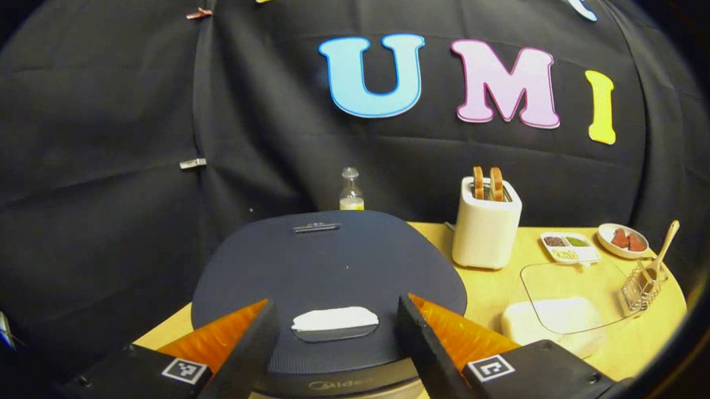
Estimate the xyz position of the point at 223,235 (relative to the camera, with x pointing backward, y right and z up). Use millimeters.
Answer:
(-835, -478, -150)

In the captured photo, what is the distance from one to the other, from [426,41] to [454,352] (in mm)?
818

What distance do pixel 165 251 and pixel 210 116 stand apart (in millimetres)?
563

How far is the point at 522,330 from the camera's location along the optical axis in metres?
0.246

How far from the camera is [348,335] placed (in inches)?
5.25

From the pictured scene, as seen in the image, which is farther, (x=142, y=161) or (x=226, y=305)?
(x=142, y=161)

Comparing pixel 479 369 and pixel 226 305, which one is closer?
pixel 479 369

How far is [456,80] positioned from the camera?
0.624 metres

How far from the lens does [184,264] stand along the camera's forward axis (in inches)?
27.92

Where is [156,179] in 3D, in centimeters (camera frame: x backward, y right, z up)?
(-61.6, -61.2, 6.8)

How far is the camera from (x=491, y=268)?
0.458 metres

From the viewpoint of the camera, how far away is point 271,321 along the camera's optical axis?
12.4 cm

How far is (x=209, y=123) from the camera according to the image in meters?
0.774

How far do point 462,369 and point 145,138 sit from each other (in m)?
0.882

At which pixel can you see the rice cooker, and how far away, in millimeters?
[329,265], 203 millimeters

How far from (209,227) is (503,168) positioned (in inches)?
39.83

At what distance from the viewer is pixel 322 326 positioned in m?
0.140

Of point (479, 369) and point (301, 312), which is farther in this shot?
point (301, 312)

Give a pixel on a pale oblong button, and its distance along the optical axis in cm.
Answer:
(335,318), 14.6 cm
